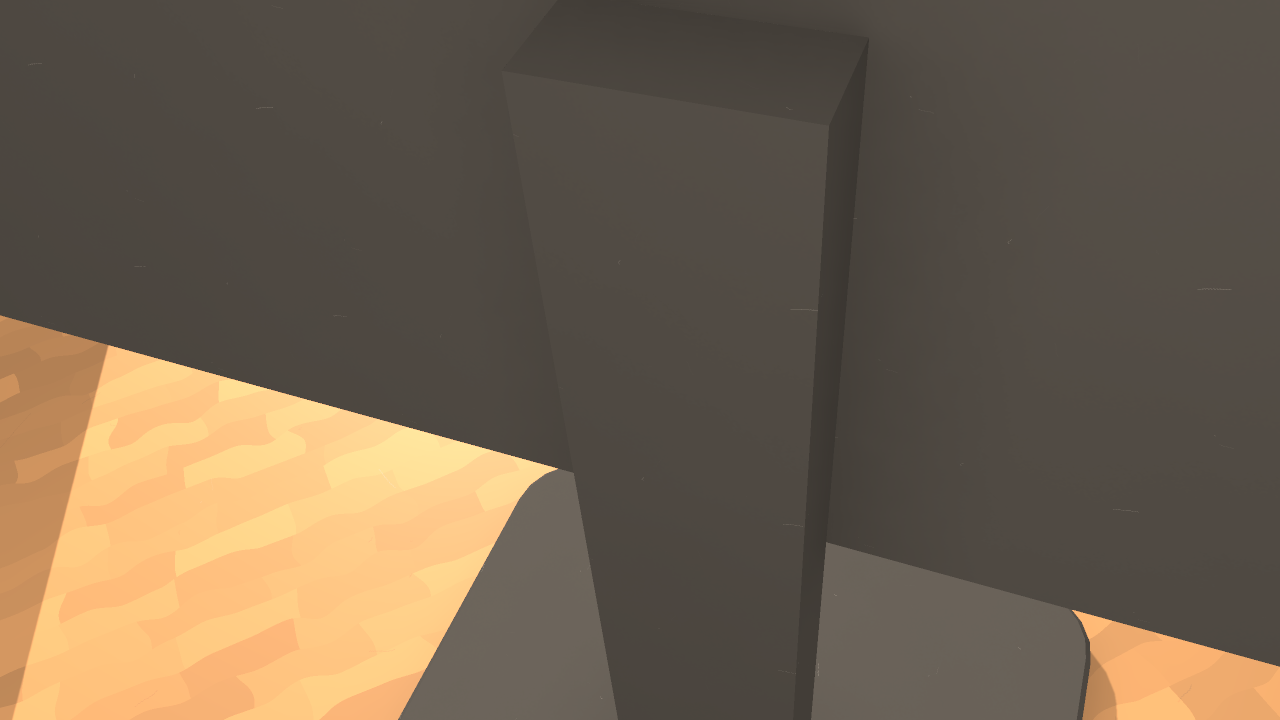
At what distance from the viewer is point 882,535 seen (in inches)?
11.43

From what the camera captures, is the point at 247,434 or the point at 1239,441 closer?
the point at 1239,441

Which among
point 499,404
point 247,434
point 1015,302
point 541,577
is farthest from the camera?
point 247,434

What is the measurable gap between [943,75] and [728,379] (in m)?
0.069

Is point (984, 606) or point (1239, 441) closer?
point (1239, 441)

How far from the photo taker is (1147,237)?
0.201 m

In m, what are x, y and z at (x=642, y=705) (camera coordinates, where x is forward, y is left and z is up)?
(0.350, -0.001, -0.103)

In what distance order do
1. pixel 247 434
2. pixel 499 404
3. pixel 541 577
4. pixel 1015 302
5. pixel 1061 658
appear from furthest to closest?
pixel 247 434 → pixel 541 577 → pixel 1061 658 → pixel 499 404 → pixel 1015 302

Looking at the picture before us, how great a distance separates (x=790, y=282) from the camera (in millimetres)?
203

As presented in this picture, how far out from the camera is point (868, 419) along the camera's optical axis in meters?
0.261

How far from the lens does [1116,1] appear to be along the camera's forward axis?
174 millimetres

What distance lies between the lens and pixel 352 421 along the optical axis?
1.693 feet

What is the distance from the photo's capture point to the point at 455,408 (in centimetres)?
32.1

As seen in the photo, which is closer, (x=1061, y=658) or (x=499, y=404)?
(x=499, y=404)

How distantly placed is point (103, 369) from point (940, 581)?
387 mm

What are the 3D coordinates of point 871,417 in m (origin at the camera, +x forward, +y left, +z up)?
(0.261, -0.051, -0.013)

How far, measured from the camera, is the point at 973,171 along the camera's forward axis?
0.672 ft

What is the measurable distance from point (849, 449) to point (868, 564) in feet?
0.586

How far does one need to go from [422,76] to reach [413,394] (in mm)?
111

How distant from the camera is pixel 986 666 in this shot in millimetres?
406

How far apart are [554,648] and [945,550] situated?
182 mm

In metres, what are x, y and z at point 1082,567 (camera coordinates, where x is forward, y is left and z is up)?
(0.271, -0.102, -0.048)

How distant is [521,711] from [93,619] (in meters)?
0.179
